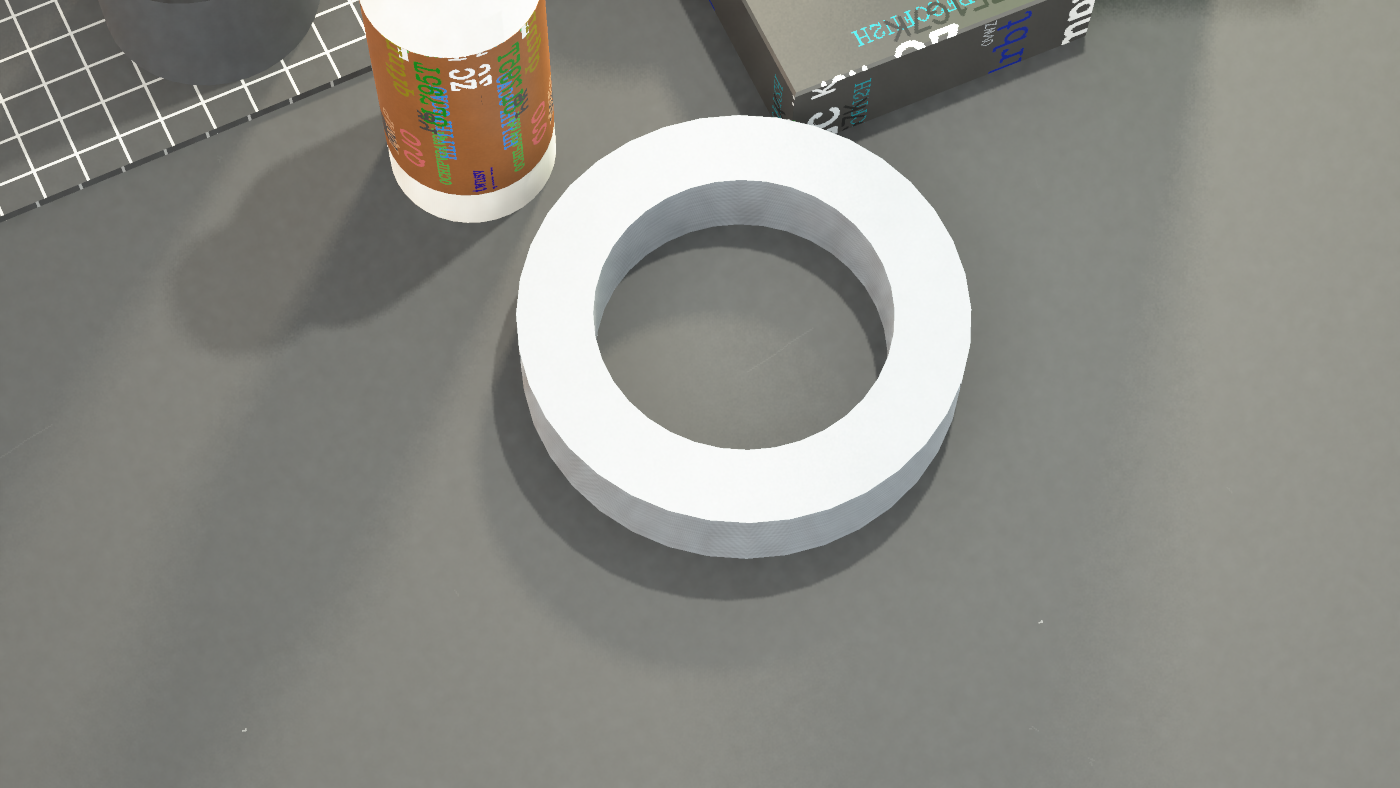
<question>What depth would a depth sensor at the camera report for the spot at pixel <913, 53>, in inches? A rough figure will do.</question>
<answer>About 27 in.</answer>
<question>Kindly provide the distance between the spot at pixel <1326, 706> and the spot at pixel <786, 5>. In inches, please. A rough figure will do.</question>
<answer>9 in or so.</answer>
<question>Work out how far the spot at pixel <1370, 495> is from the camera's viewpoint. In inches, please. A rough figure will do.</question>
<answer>Maybe 26 in.</answer>
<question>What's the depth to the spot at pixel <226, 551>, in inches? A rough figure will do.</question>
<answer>It's 26 in away.</answer>
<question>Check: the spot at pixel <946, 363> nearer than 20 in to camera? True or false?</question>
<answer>False.</answer>
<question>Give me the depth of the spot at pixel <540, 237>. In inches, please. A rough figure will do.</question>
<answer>About 26 in.</answer>
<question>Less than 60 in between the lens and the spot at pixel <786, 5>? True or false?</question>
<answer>True.</answer>
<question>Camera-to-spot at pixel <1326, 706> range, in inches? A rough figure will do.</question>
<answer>That's 25 in.</answer>
